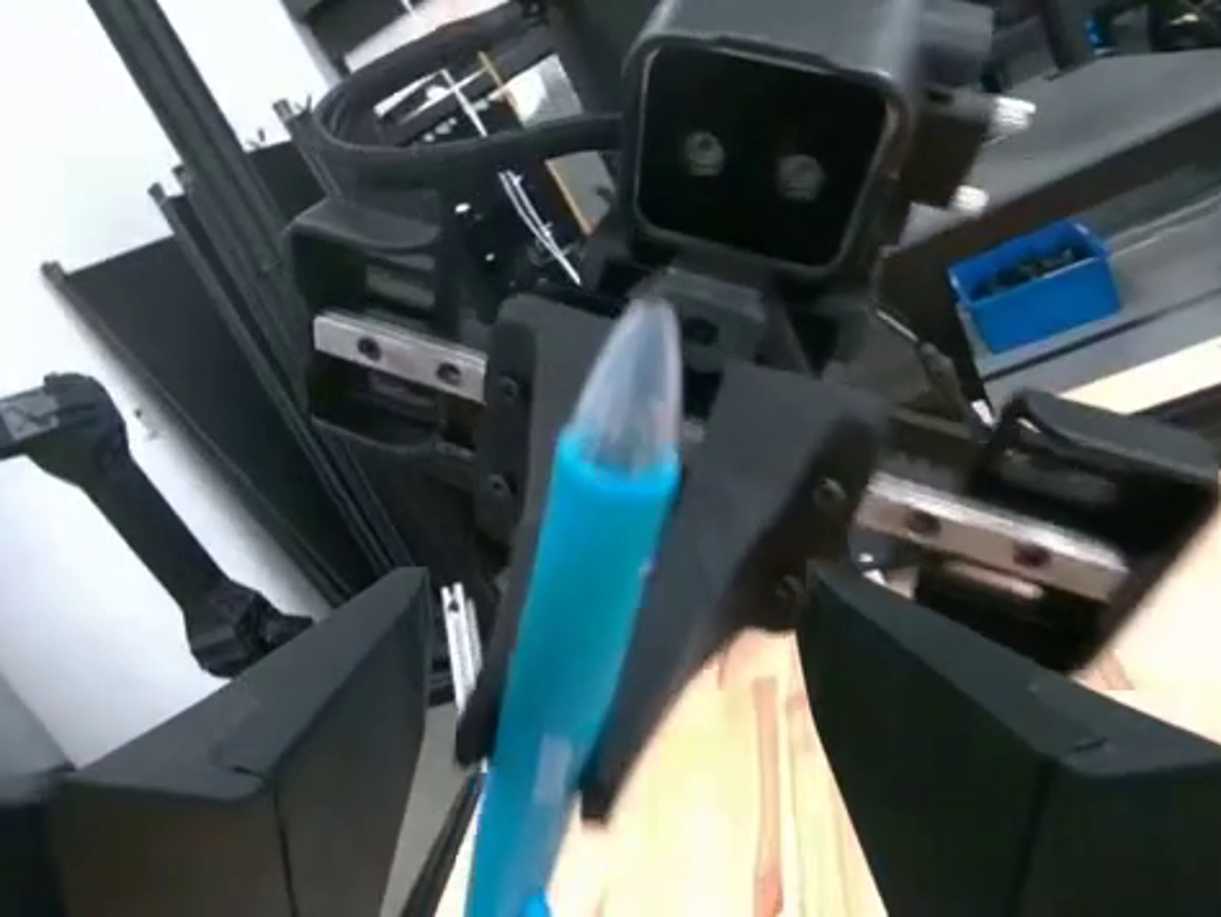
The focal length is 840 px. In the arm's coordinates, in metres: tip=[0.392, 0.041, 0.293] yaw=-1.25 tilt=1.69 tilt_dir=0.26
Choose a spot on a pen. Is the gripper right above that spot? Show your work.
Pen: pixel (583, 596)
Where the gripper would land: (633, 636)
Gap right in the image ≈ -0.002 m
Gap up in the image ≈ -0.013 m, ignoring height (the point only appears above the landing spot because of the viewpoint)
Image right, in the arm's axes = (cos(yaw), sin(yaw)) = (cos(-1.25), sin(-1.25)) = (0.315, -0.949)
Image up, in the arm's axes = (-sin(yaw), cos(yaw)) = (0.949, 0.315)
Move = gap right × image right + gap up × image up = -0.002 × (0.315, -0.949) + (-0.013) × (0.949, 0.315) = (-0.013, -0.002) m
Goal = tip + move = (0.392, 0.041) + (-0.013, -0.002) = (0.379, 0.039) m
Distance to move = √((-0.013)² + (-0.002)²) = 0.013 m
Lined up (within 0.02 m)? 0.013 < 0.02, so yes
